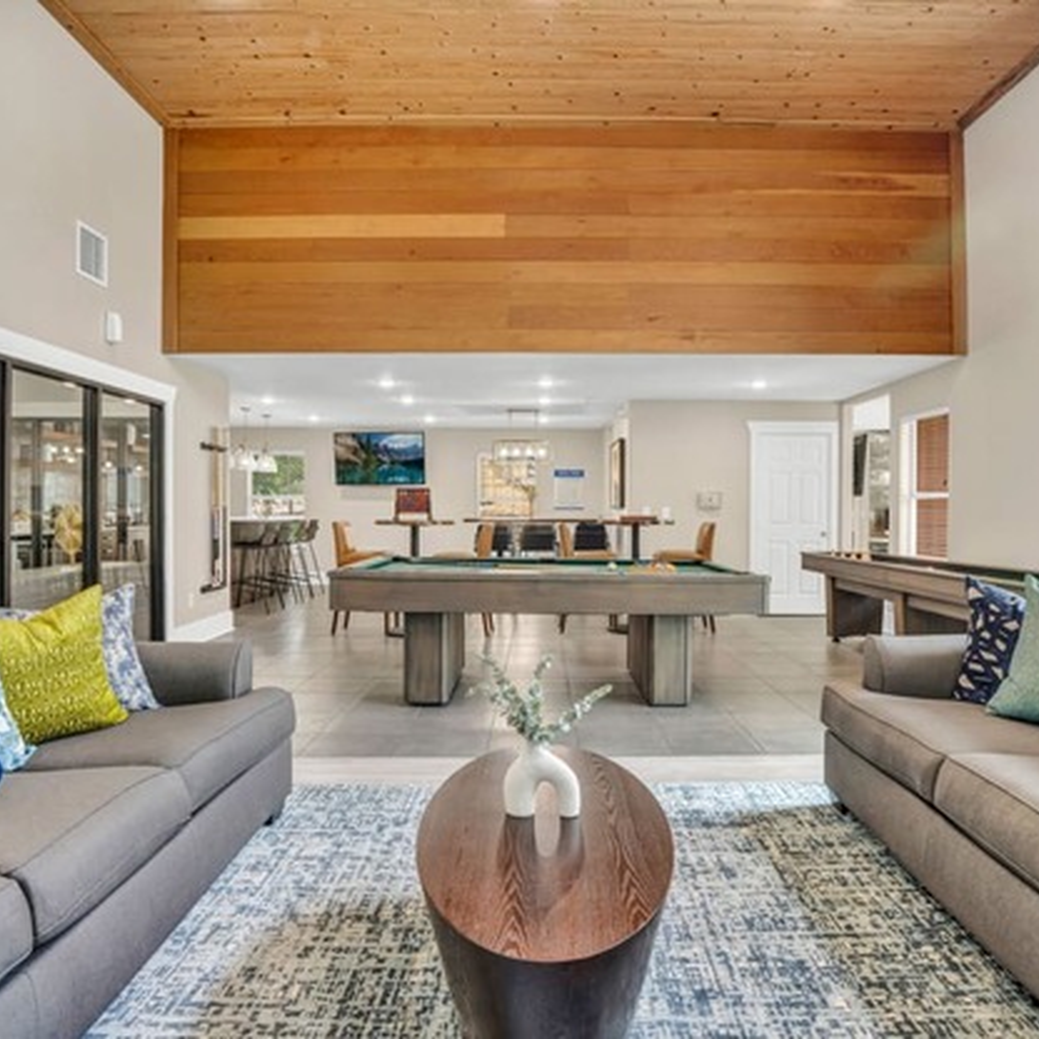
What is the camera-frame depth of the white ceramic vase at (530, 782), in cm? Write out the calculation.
Edges: (502, 789), (581, 789)
Actual span across the view ≈ 19.8 cm
Apparent span = 581 − 502 = 79 px
Focal length ≈ 680 px
Depth = focal length × actual span / apparent span = 680 × 19.8 / 79 = 170.4 cm
